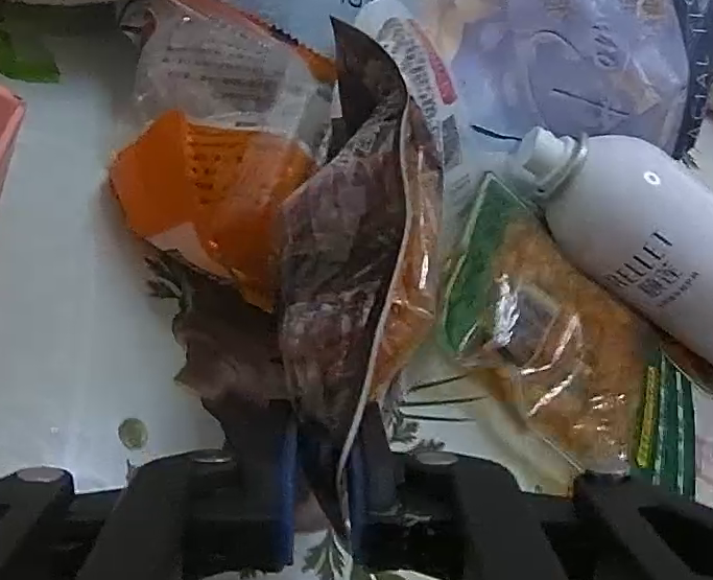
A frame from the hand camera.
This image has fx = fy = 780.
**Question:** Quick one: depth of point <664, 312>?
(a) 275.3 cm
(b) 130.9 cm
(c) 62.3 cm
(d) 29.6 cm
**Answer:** d

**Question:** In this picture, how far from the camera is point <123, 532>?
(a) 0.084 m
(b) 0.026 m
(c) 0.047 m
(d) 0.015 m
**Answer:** a

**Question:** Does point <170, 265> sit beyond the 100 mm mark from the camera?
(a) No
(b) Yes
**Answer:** b

